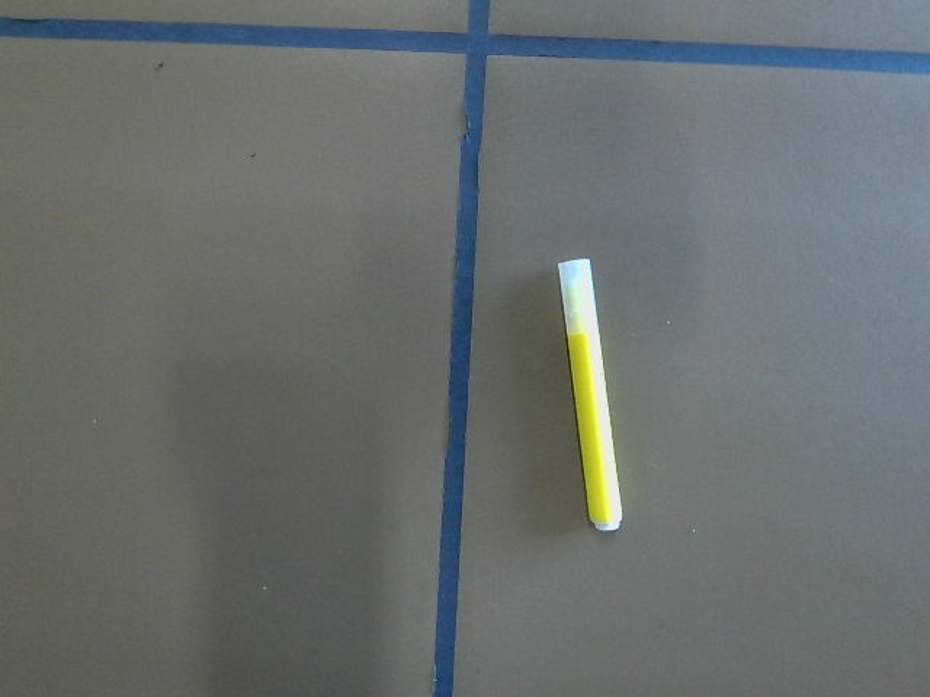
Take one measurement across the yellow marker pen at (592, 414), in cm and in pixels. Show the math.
True size ≈ 13.4 cm
Edges: (573, 259), (607, 529)
Apparent size = √((607 - 573)² + (529 - 259)²) = 272 px
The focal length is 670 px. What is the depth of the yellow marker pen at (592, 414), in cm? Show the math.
Distance from the camera = focal length · true size / apparent size = 670 · 13.4 / 272 = 33.0 cm
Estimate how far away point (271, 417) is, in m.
0.34
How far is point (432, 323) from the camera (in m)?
0.34
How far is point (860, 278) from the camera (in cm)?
33.3
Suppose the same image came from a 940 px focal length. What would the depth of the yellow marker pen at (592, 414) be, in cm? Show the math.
Distance from the camera = focal length · true size / apparent size = 940 · 13.4 / 272 = 46.3 cm
